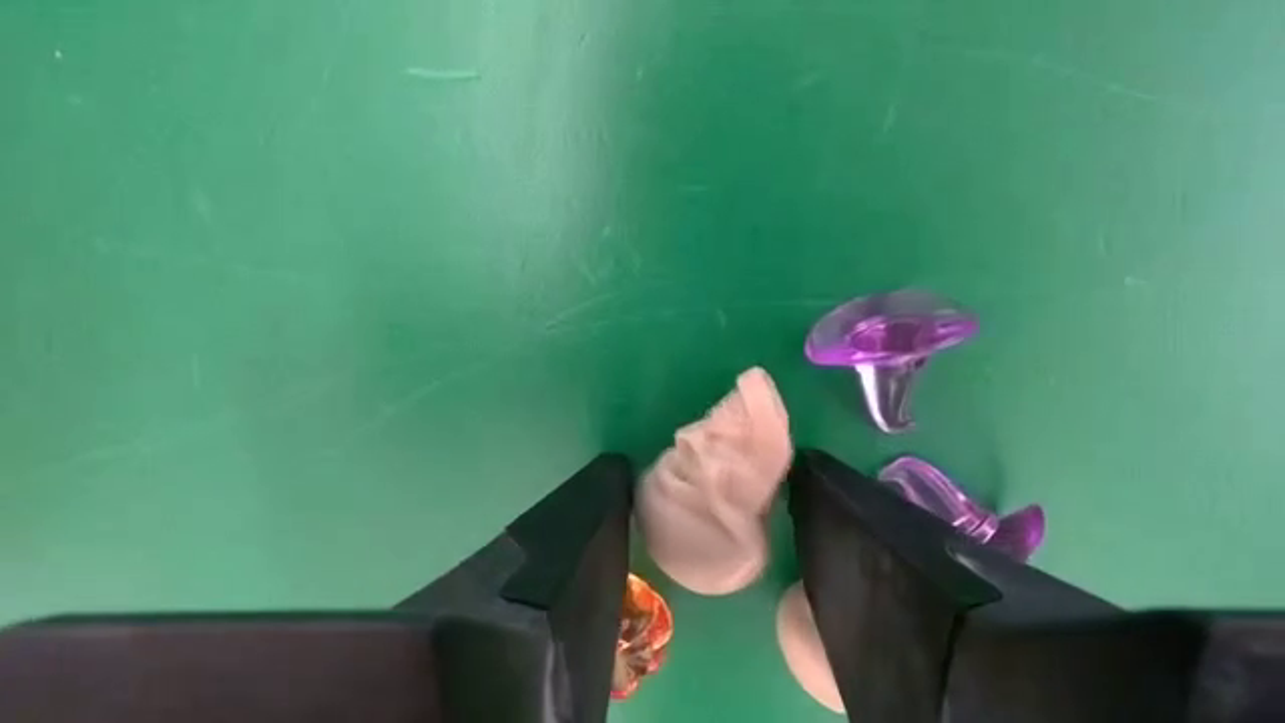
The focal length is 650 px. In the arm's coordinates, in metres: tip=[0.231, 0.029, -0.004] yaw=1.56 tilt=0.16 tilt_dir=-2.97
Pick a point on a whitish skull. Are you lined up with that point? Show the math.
Whitish skull: pixel (707, 499)
Where the gripper would land: (708, 480)
Error right in the image ≈ -0.001 m
Error up in the image ≈ 0.004 m
Image right, in the arm's axes = (cos(yaw), sin(yaw)) = (cos(1.56), sin(1.56)) = (0.011, 1.000)
Image up, in the arm's axes = (-sin(yaw), cos(yaw)) = (-1.000, 0.011)
Move = error right · image right + error up · image up = -0.001 · (0.011, 1.000) + 0.004 · (-1.000, 0.011) = (-0.004, -0.001) m
New position = tip + move = (0.231, 0.029) + (-0.004, -0.001) = (0.227, 0.028) m
Length of the move = √((-0.004)² + (-0.001)²) = 0.004 m
Lined up (within 0.02 m)? 0.004 < 0.02, so yes
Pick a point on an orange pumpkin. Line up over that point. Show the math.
Orange pumpkin: pixel (639, 617)
Where the gripper would land: (708, 480)
Error right in the image ≈ -0.011 m
Error up in the image ≈ -0.019 m
Image right, in the arm's axes = (cos(yaw), sin(yaw)) = (cos(1.56), sin(1.56)) = (0.011, 1.000)
Image up, in the arm's axes = (-sin(yaw), cos(yaw)) = (-1.000, 0.011)
Move = error right · image right + error up · image up = -0.011 · (0.011, 1.000) + (-0.019) · (-1.000, 0.011) = (0.019, -0.011) m
New position = tip + move = (0.231, 0.029) + (0.019, -0.011) = (0.250, 0.018) m
Length of the move = √(0.019² + (-0.011)²) = 0.022 m
Lined up before moving (within 0.02 m)? 0.022 ≥ 0.02, so no
